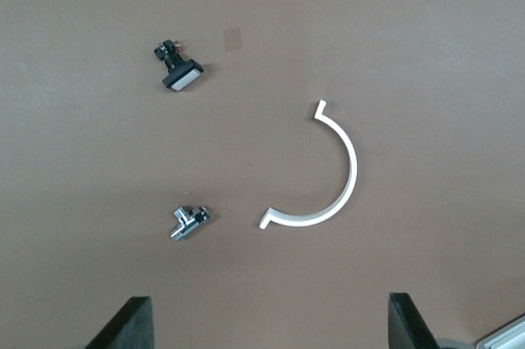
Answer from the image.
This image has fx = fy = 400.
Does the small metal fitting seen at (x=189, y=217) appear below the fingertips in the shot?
no
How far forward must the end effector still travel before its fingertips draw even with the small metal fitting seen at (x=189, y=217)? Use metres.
0.390 meters
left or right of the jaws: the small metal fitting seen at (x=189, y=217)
left
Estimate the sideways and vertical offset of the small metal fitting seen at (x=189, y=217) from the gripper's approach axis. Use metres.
left: 0.141 meters, then down: 0.063 meters
